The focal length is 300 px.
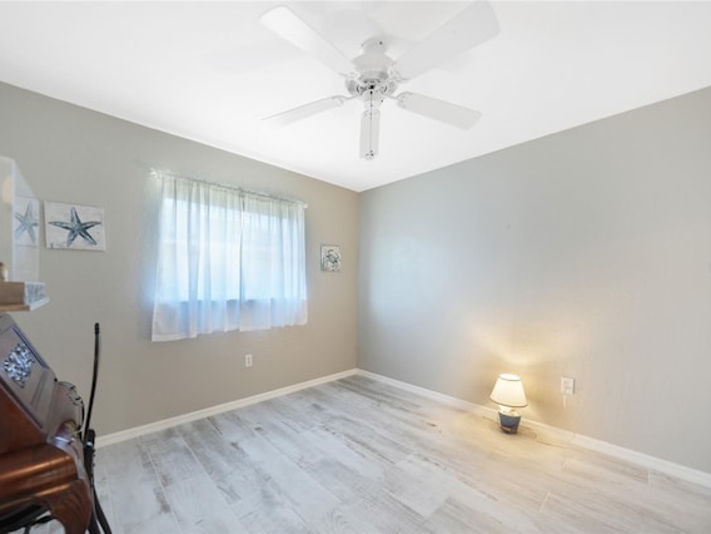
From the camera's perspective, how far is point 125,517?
150 cm

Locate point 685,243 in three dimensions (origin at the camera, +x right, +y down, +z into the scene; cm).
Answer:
(208, -15, 192)

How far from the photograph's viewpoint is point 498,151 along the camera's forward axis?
9.01 ft

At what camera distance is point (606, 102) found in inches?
79.5

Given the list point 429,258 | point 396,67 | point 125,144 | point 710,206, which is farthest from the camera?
point 429,258

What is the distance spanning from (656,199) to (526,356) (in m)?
1.42

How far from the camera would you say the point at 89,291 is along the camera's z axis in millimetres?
2106

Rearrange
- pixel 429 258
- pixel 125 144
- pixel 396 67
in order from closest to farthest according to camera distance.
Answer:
pixel 396 67 < pixel 125 144 < pixel 429 258

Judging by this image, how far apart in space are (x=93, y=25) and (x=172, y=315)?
1832 mm

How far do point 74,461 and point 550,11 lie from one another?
2377mm

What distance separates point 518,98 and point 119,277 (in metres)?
3.08

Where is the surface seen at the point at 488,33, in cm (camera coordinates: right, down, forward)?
(51, -89, 115)

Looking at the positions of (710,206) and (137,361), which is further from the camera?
(137,361)

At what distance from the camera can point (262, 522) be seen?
1.50 m

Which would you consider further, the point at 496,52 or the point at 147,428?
the point at 147,428

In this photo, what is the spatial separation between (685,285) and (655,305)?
0.19 metres

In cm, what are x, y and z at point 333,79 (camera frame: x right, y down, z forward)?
(-13, -112, 180)

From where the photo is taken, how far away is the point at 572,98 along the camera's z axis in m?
1.98

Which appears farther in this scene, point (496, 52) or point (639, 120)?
point (639, 120)

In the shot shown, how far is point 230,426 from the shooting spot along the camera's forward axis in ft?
8.01

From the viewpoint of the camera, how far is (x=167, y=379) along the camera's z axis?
2.42m

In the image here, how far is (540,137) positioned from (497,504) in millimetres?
2626

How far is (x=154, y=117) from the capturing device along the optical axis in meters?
2.24
